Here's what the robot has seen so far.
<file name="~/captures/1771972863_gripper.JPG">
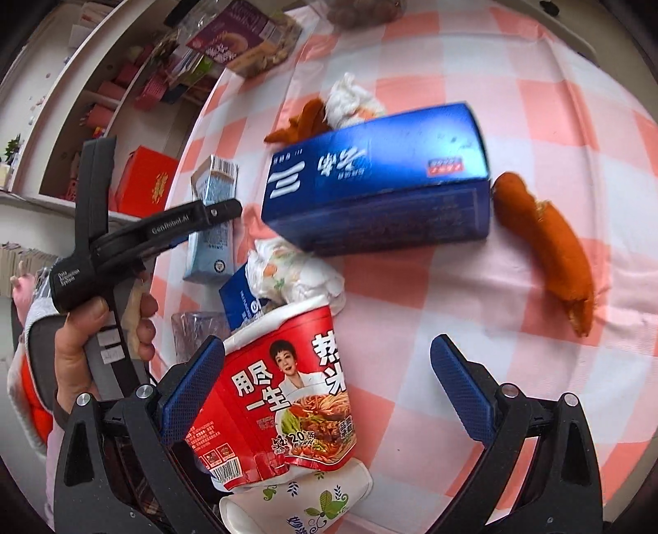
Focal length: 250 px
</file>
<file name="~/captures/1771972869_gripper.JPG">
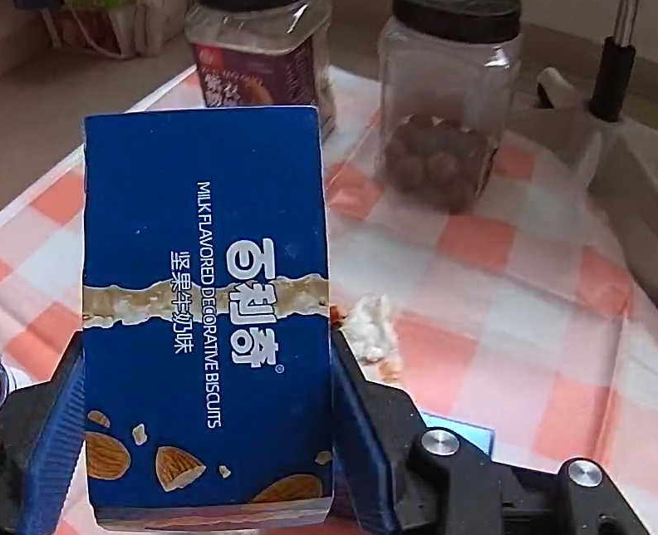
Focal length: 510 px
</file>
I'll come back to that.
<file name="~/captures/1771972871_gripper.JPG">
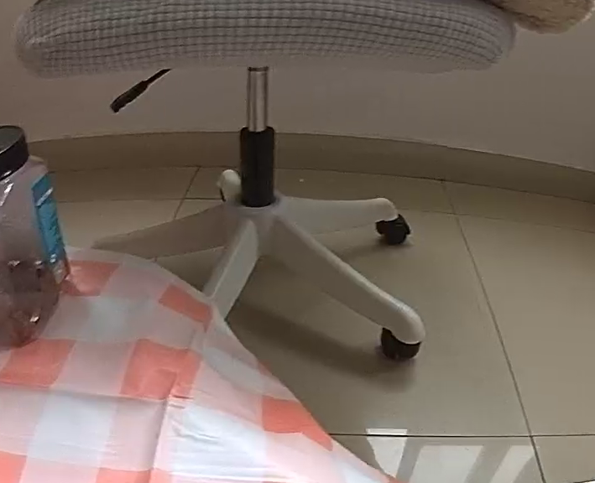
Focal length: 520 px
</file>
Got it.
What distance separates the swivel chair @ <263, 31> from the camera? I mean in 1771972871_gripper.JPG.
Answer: approx. 38.0 centimetres
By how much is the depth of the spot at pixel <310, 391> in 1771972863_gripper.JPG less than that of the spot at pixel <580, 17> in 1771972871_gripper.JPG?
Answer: 33.4 centimetres
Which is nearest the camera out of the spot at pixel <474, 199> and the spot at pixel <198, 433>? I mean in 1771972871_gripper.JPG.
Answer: the spot at pixel <198, 433>
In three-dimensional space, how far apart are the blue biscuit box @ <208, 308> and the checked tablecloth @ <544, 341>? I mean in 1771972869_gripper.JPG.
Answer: approx. 27.3 centimetres
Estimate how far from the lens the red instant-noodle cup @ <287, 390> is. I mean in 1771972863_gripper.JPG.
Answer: approx. 11.5 centimetres
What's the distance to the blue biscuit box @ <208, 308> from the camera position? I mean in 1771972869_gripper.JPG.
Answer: approx. 10.6 centimetres
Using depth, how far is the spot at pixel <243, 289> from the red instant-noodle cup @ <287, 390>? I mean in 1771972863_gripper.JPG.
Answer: approx. 9.3 centimetres
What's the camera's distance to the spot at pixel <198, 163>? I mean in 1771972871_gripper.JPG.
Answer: approx. 126.3 centimetres
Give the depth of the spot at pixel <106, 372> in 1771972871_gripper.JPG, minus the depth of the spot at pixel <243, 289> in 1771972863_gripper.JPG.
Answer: 17.1 centimetres
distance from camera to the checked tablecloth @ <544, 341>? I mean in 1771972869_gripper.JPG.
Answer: approx. 31.6 centimetres
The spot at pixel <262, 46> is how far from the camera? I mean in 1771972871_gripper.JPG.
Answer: approx. 39.1 centimetres
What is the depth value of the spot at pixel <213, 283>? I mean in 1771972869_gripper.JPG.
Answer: approx. 10.6 centimetres
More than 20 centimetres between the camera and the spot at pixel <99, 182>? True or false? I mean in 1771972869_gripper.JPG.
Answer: false
